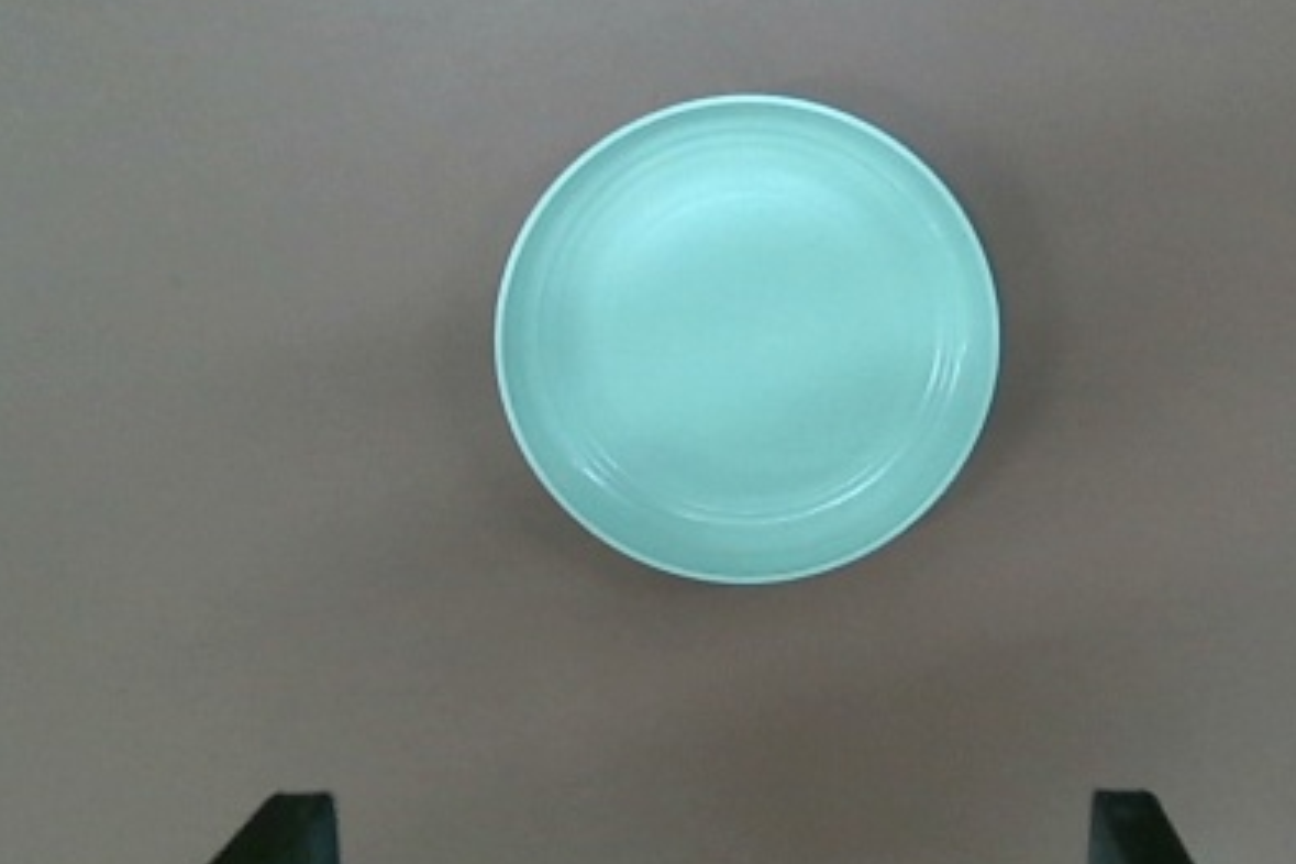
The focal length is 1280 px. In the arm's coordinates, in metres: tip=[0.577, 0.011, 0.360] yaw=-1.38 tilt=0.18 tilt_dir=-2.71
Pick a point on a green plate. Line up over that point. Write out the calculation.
Green plate: at (746, 314)
Going straight down, the gripper lands at: (731, 256)
Error right in the picture ≈ 0.005 m
Error up in the picture ≈ -0.024 m
Picture right, in the arm's axes = (cos(yaw), sin(yaw)) = (cos(-1.38), sin(-1.38)) = (0.190, -0.982)
Picture up, in the arm's axes = (-sin(yaw), cos(yaw)) = (0.982, 0.190)
Move = error right * picture right + error up * picture up = 0.005 * (0.190, -0.982) + (-0.024) * (0.982, 0.190) = (-0.023, -0.009) m
Target = tip + move = (0.577, 0.011) + (-0.023, -0.009) = (0.554, 0.002) m
Length of the move = sqrt((-0.023)^2 + (-0.009)^2) = 0.025 m
Lined up to begin with (within 0.02 m)? 0.025 >= 0.02, so no
